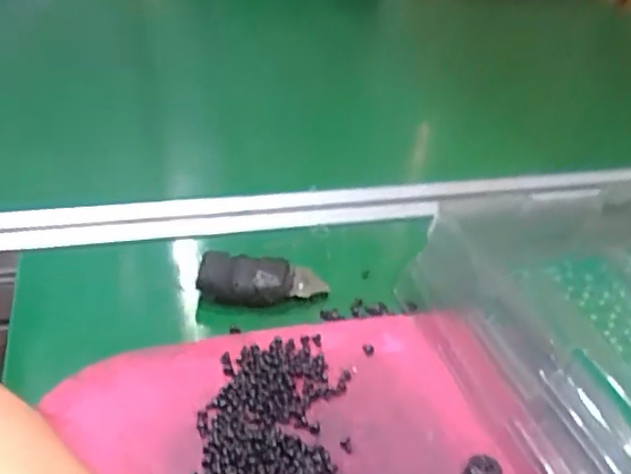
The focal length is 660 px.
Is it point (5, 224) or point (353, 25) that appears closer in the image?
point (5, 224)

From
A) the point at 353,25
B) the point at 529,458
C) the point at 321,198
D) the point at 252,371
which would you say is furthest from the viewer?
the point at 353,25

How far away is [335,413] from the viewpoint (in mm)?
301

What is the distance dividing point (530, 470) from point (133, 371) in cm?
18.3

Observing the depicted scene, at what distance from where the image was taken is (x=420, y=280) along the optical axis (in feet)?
1.246

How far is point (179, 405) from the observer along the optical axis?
29.1 cm

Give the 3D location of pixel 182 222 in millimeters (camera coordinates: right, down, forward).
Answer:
(-87, -10, 427)

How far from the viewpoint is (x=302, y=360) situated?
32.0 centimetres

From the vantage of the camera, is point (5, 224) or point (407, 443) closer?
point (407, 443)

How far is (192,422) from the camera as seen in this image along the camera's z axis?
28.5cm

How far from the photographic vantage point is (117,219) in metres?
0.424

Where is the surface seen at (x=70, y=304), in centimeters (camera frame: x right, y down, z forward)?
(-16.1, 4.4, 42.1)

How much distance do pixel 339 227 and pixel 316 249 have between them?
2.9 centimetres

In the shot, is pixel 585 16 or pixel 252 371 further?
pixel 585 16

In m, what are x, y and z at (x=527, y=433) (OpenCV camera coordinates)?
(0.089, 0.083, 0.284)

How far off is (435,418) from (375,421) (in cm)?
2.7

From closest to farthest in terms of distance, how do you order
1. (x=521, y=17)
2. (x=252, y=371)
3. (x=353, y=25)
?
(x=252, y=371) → (x=353, y=25) → (x=521, y=17)

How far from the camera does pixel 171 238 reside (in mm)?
417

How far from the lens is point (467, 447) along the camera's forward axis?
0.289 m

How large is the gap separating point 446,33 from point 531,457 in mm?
991

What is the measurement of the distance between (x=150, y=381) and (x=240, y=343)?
4.8 centimetres

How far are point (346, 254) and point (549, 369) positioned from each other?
0.161 metres

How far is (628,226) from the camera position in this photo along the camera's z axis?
358mm
